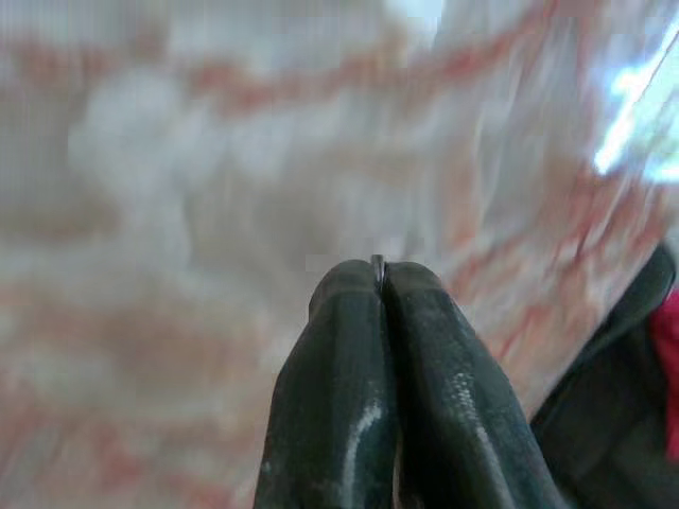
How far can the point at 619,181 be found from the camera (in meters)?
0.35

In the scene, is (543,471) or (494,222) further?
(494,222)

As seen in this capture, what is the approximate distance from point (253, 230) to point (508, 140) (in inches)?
6.32

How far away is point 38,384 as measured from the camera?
19.3 cm

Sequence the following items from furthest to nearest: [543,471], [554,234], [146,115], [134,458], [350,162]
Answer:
1. [554,234]
2. [134,458]
3. [350,162]
4. [146,115]
5. [543,471]

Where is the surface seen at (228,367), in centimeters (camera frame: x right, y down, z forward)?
(-6.3, 6.6, 24.4)

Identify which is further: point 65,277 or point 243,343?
point 243,343

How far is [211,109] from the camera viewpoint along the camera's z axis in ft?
0.53

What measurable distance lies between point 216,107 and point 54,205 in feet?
0.23

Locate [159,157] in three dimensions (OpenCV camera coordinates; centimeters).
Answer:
(-6.8, -3.6, 16.3)

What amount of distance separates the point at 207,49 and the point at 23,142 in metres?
0.07

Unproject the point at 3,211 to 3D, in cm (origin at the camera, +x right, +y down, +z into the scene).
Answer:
(-11.7, -1.4, 14.9)

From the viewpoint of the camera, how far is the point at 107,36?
0.13 metres

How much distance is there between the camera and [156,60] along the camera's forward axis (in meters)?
0.14

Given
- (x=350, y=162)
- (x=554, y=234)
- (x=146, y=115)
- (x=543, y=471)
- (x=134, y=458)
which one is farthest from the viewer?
(x=554, y=234)

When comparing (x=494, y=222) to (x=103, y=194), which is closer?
(x=103, y=194)

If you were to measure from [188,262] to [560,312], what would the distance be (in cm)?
39.3

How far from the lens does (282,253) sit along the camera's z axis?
217 mm

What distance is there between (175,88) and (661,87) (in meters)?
0.34

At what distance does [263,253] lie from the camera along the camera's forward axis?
21.2 cm

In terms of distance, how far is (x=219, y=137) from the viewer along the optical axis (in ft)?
0.56

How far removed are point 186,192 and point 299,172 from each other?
0.05m

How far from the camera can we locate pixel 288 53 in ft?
0.54
